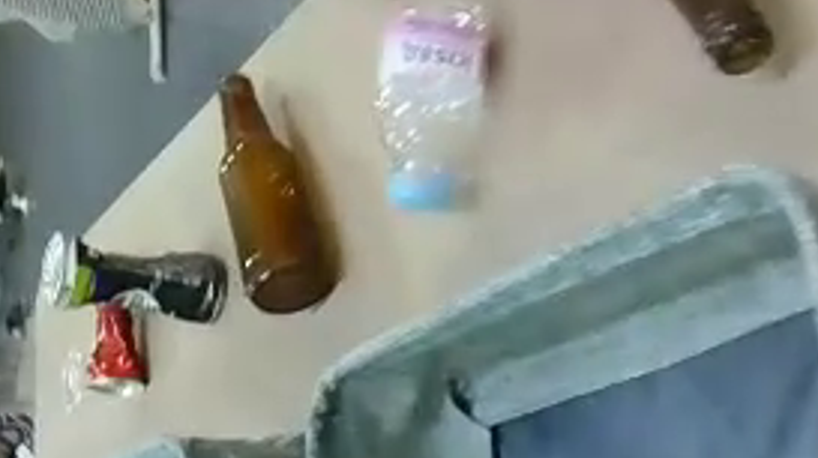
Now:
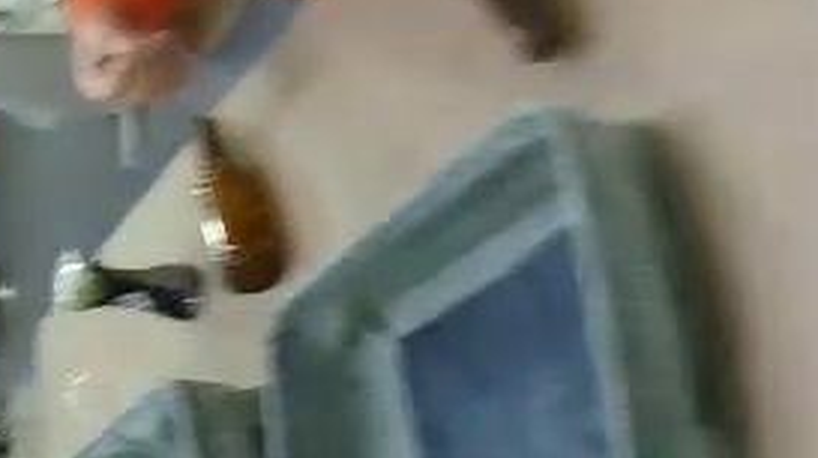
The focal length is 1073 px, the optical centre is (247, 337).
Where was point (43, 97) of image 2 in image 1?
[64, 8]
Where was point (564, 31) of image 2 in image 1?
[764, 31]
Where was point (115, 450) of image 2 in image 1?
out of view
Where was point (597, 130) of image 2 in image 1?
out of view
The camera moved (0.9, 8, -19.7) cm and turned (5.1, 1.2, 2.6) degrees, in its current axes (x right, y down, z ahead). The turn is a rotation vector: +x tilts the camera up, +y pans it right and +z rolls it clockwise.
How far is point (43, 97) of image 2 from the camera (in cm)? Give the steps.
In image 1: (64, 8)
Lens distortion: too large to triangulate
Depth by eye ≈ 302.0 cm
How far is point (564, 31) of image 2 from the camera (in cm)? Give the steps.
In image 1: (764, 31)
Lens distortion: too large to triangulate
Depth by eye ≈ 58.9 cm
